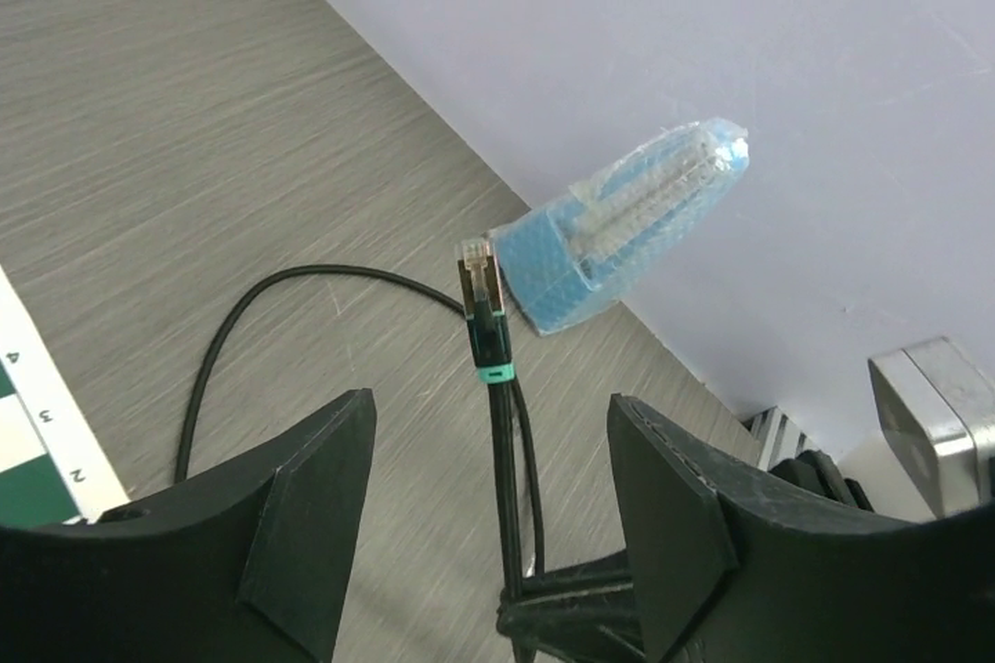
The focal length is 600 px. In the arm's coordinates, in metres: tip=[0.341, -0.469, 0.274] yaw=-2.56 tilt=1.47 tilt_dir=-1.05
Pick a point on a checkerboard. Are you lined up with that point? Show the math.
Checkerboard: at (14, 470)
Spot straight below the gripper: (274, 584)
Offset right in the image ≈ -0.138 m
Offset up in the image ≈ 0.040 m
Image right, in the arm's axes = (cos(yaw), sin(yaw)) = (cos(-2.56), sin(-2.56)) = (-0.836, -0.549)
Image up, in the arm's axes = (-sin(yaw), cos(yaw)) = (0.549, -0.836)
Move = offset right × image right + offset up × image up = -0.138 × (-0.836, -0.549) + 0.040 × (0.549, -0.836) = (0.137, 0.042) m
Goal = tip + move = (0.341, -0.469) + (0.137, 0.042) = (0.478, -0.427) m
Distance to move = √(0.137² + 0.042²) = 0.143 m
Lined up (within 0.02 m)? 0.143 ≥ 0.02, so no
